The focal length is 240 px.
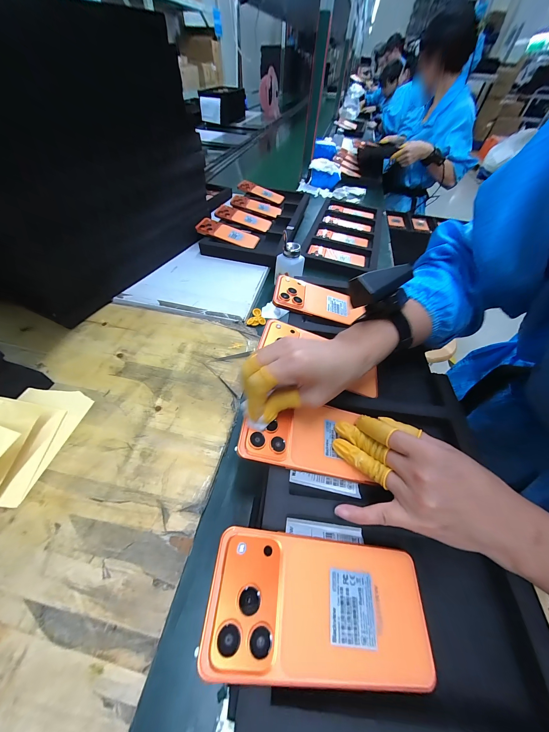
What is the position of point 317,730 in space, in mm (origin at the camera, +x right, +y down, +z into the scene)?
(26, 215, 142)

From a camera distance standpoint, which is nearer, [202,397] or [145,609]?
[145,609]

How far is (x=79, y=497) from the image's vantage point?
31.3cm

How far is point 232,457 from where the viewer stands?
0.36 meters

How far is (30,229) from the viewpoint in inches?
14.28

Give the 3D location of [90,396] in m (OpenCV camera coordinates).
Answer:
(-0.307, 0.051, 0.402)

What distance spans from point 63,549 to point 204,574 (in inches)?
6.60

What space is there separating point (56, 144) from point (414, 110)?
2430 millimetres

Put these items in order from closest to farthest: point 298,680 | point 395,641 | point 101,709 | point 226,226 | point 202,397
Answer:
point 298,680
point 395,641
point 101,709
point 202,397
point 226,226

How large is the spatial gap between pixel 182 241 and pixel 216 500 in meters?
0.65

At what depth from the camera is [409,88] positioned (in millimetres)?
1675

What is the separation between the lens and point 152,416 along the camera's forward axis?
387mm

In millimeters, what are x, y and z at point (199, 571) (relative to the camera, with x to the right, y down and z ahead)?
(-87, 235, 276)

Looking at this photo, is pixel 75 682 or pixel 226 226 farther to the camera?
pixel 226 226

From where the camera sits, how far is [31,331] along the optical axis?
47.8 cm

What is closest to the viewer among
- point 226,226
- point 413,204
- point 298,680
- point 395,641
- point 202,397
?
point 298,680

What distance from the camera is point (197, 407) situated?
403 millimetres

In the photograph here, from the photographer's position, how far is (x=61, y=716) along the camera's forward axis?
0.699 feet

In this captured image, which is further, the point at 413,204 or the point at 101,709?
the point at 413,204

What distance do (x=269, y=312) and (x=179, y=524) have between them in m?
0.46

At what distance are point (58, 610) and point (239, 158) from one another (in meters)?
1.77

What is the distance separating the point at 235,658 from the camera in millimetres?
146

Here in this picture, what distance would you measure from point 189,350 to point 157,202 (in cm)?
36.2
